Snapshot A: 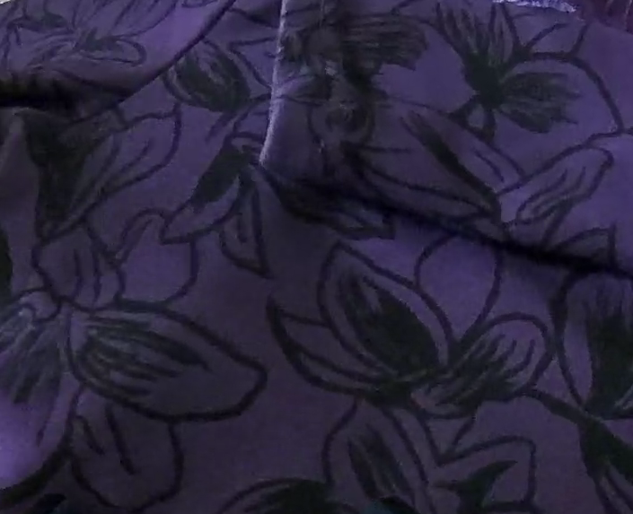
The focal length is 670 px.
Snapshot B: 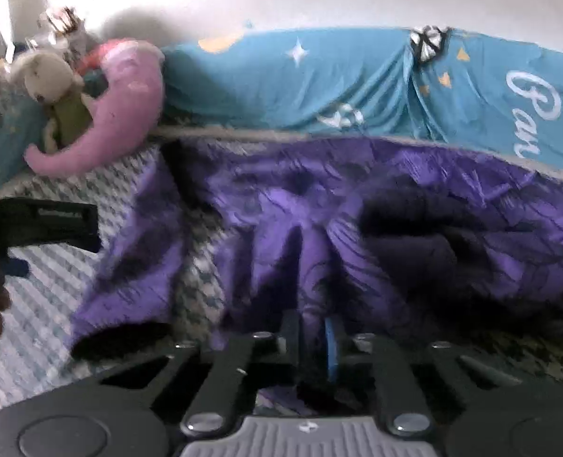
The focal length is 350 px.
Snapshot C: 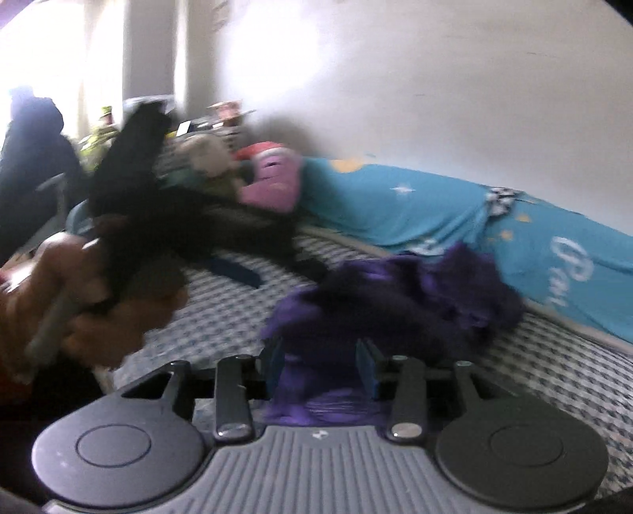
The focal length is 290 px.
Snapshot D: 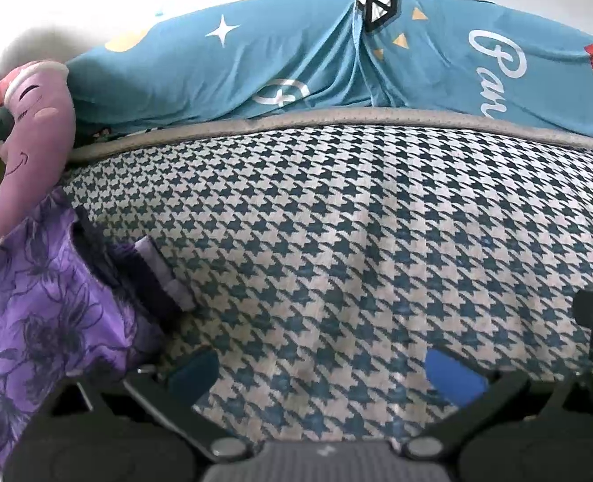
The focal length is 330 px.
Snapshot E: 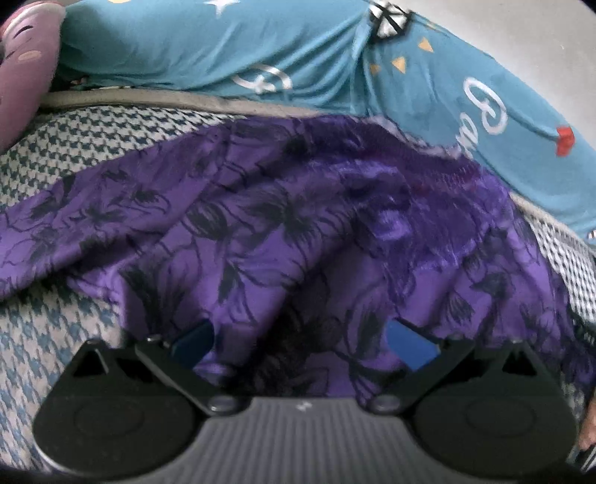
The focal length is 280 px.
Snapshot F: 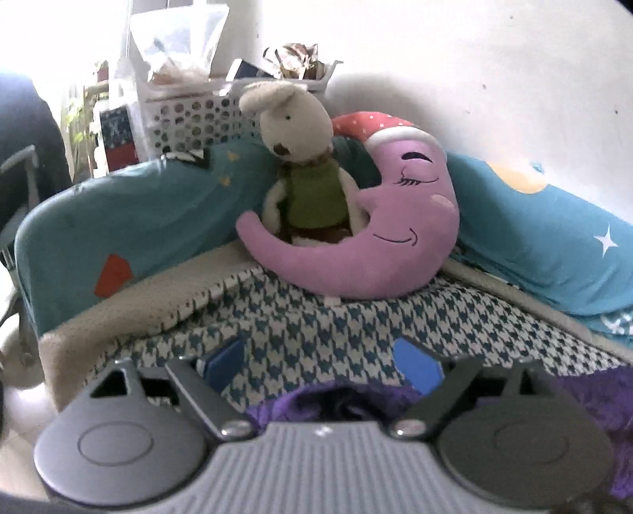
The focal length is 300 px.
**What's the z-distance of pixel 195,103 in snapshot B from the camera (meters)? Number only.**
0.635

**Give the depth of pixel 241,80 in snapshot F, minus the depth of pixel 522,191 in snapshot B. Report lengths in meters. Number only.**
0.115

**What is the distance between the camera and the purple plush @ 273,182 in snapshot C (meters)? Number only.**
0.661

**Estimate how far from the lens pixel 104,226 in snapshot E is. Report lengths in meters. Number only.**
0.166

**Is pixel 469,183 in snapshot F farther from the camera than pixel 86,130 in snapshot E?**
yes

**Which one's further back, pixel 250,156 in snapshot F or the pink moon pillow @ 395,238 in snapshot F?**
pixel 250,156 in snapshot F

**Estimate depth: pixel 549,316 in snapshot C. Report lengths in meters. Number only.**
0.370

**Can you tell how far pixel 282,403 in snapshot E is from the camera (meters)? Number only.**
0.061

